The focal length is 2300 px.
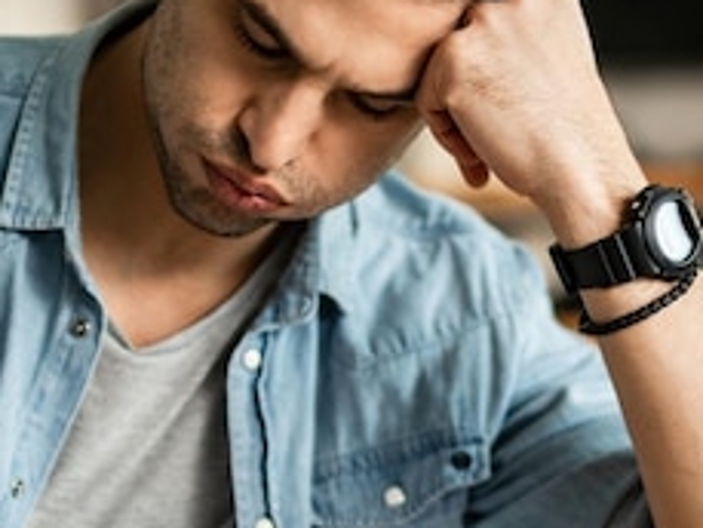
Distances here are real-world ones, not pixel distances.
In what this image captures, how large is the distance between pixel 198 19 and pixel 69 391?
263 mm

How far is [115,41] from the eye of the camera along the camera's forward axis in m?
1.74

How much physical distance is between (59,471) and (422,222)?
35 centimetres

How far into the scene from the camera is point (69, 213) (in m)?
1.57

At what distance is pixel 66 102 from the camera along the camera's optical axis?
5.33ft

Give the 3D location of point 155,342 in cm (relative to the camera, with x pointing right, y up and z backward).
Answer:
(-14, -5, -161)

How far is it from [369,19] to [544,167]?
15cm

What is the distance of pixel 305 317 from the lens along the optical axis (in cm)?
161

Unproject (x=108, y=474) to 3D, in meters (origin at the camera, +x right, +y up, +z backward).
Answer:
(-0.17, -0.14, -1.59)

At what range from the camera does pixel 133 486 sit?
1.59 metres

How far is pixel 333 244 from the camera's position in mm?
1643

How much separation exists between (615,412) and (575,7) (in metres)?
0.29

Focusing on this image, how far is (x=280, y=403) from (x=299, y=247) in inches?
4.6

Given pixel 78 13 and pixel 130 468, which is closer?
pixel 130 468

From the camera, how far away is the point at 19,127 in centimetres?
161

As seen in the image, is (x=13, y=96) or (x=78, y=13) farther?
(x=78, y=13)

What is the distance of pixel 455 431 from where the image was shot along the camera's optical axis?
160 centimetres

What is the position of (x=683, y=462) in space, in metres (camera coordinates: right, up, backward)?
(0.20, -0.12, -1.41)

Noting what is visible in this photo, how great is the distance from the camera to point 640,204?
147 cm

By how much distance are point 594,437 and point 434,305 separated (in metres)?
0.15
